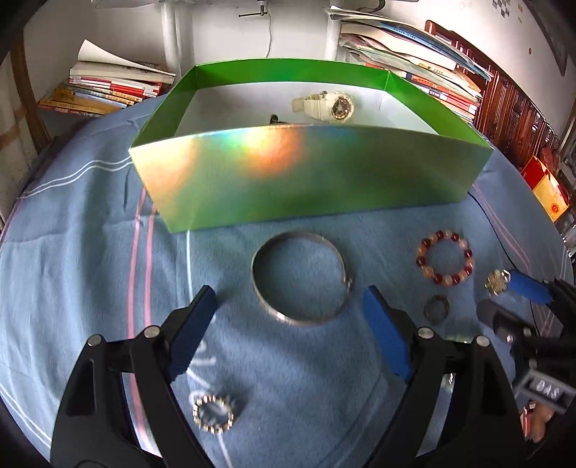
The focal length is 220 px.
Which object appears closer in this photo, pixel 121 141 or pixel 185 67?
pixel 121 141

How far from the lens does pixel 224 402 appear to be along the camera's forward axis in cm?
8.5

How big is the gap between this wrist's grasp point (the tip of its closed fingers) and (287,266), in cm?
1.2

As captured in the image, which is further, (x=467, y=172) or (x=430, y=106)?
(x=430, y=106)

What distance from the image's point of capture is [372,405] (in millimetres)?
85

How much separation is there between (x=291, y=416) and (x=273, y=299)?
0.226 ft

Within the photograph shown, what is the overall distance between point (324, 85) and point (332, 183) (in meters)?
0.208

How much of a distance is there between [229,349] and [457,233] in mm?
196

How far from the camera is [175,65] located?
0.323m

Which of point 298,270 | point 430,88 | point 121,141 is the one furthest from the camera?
point 430,88

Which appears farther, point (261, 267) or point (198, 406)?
point (261, 267)

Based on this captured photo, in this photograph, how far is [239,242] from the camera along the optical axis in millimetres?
144

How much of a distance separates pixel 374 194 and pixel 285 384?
0.134 m

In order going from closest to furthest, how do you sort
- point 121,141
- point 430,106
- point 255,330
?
point 255,330
point 430,106
point 121,141

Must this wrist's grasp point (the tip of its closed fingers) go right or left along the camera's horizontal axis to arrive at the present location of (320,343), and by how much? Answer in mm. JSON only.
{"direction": "right", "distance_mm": 18}

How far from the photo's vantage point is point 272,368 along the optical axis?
0.324 ft

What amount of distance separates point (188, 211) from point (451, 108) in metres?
0.531

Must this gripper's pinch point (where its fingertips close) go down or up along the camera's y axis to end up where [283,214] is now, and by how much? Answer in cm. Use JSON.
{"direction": "up", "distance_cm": 4.5}

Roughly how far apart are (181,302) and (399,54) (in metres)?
0.440

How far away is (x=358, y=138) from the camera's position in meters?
0.107

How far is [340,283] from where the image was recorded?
131mm

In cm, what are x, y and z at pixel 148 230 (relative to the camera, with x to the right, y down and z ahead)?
(-10.6, 0.1, 14.5)

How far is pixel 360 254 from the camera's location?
14.4 centimetres

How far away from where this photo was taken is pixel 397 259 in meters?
0.142

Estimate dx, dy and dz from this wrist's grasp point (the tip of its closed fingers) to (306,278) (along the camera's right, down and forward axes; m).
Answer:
(0.012, -0.004, 0.002)

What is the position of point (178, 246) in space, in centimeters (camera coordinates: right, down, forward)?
(-7.6, 1.2, 14.0)

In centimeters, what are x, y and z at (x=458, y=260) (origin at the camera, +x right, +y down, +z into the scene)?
(14.2, 2.7, 14.2)
